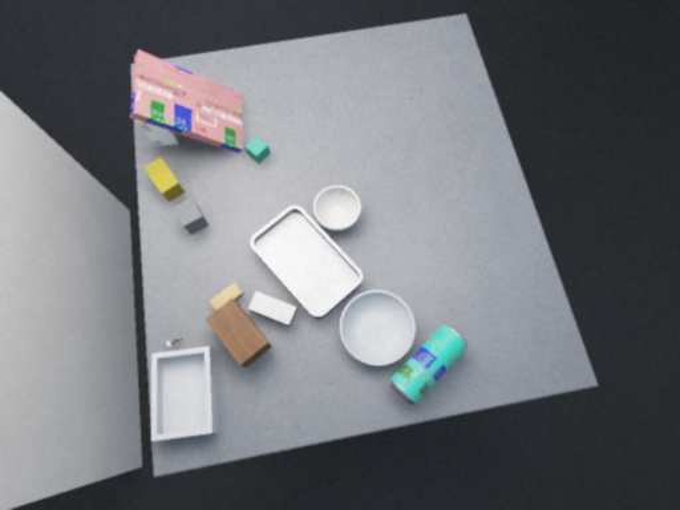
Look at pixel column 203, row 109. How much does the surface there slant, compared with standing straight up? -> around 48 deg
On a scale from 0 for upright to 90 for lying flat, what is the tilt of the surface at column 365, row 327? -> around 90 deg
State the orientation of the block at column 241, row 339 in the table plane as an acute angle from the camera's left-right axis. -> around 50 deg
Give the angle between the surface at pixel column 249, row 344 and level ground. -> around 1 deg
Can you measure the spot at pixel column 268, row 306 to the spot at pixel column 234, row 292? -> around 6.7 cm
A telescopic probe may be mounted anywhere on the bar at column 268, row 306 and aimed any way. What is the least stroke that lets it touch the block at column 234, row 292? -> around 2.4 cm
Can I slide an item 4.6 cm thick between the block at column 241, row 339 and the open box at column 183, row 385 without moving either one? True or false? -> false
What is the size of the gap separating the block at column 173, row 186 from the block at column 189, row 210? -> around 3.9 cm
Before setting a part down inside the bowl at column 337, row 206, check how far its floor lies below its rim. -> around 3.6 cm
